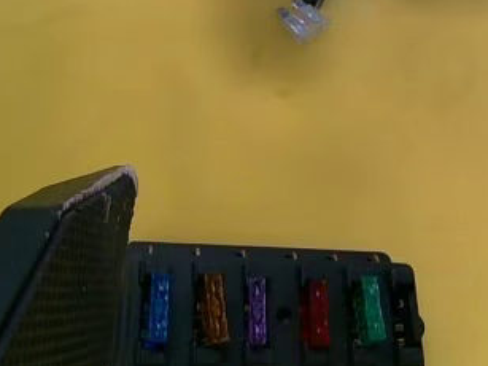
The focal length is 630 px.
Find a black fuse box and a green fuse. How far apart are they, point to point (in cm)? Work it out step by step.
Black fuse box: pixel (236, 328), depth ~ 17.8 cm
Green fuse: pixel (366, 293), depth ~ 19.0 cm
Offset in the image plane ~ 3.9 cm
Depth offset = 19.0 - 17.8 = 1.2 cm
Distance = sqrt(offset in the image plane**2 + depth offset**2) = sqrt(3.9**2 + 1.2**2) = 4.1 cm
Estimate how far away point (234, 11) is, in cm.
25.8
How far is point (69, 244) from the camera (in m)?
0.07
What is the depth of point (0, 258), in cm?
6.8
